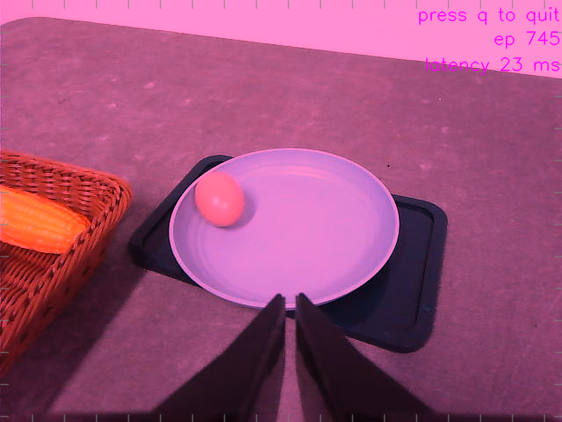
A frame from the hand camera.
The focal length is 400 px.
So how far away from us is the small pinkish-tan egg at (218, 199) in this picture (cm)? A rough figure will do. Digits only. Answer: 35
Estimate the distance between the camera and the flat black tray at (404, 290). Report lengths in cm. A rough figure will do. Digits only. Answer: 33
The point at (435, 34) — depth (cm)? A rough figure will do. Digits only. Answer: 62
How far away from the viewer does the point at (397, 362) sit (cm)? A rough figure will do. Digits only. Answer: 29
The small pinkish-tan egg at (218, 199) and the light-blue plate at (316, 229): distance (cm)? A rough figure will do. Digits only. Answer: 9
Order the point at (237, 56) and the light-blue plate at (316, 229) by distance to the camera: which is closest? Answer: light-blue plate at (316, 229)
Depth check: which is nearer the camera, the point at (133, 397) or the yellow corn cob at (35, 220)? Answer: point at (133, 397)
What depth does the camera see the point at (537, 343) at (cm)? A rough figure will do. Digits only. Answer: 30
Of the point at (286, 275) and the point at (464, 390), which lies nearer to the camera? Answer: point at (464, 390)
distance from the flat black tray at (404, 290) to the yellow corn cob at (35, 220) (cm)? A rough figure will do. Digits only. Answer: 31
